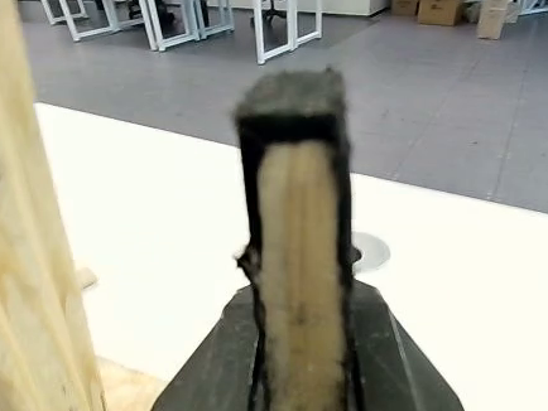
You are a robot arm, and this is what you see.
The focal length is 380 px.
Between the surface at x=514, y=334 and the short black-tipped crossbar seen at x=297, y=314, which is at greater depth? The surface at x=514, y=334, by depth.
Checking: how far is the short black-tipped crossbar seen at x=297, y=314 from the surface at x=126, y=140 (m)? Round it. They're about 0.58 m apart.
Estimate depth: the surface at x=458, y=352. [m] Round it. Maybe 0.24 m.
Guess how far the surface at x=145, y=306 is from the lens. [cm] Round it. 31 cm or so.
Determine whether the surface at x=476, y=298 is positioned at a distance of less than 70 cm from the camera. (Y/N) Y
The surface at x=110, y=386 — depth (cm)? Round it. Estimated at 23 cm.
